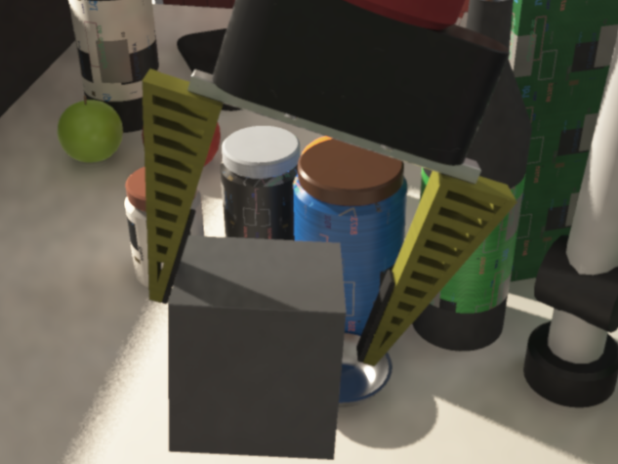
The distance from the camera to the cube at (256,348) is 13 inches.
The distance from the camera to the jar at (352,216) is 27 inches.
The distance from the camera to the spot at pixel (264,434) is 13 inches.
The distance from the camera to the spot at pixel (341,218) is 27 inches.
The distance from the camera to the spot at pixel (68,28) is 49 inches.
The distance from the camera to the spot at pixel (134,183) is 31 inches.
